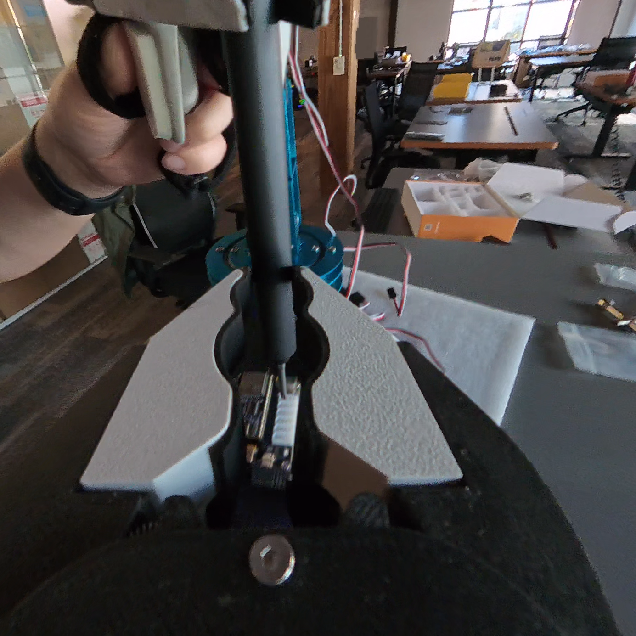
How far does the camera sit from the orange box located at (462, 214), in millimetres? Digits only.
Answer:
1244
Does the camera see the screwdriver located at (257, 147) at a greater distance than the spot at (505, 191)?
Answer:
No.
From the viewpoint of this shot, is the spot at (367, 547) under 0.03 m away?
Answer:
No.
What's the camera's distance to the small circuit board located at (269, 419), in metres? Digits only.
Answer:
0.242
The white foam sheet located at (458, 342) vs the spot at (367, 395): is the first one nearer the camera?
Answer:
No.
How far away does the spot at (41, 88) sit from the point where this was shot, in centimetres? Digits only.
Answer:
203.8
